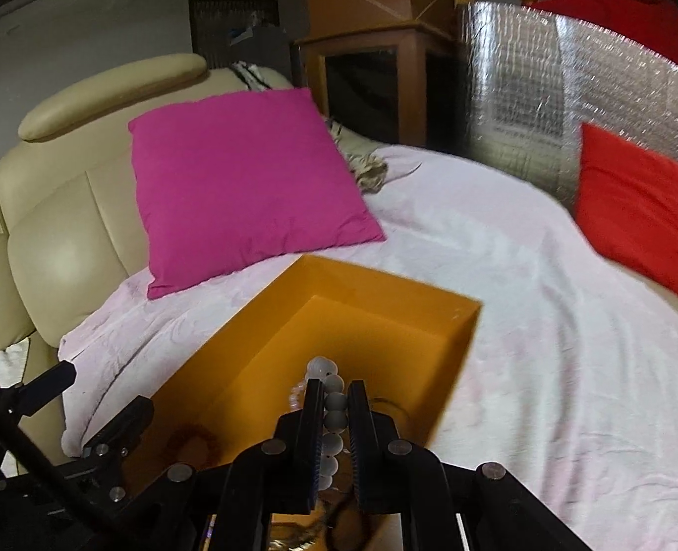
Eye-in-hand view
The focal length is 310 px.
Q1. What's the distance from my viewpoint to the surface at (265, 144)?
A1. About 46cm.

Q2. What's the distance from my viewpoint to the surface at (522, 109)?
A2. About 71cm.

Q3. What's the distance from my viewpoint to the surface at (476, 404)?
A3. About 24cm.

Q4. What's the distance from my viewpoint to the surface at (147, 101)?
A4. About 55cm.

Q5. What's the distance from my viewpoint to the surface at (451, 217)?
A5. About 52cm.

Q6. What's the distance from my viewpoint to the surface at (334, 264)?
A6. About 33cm.

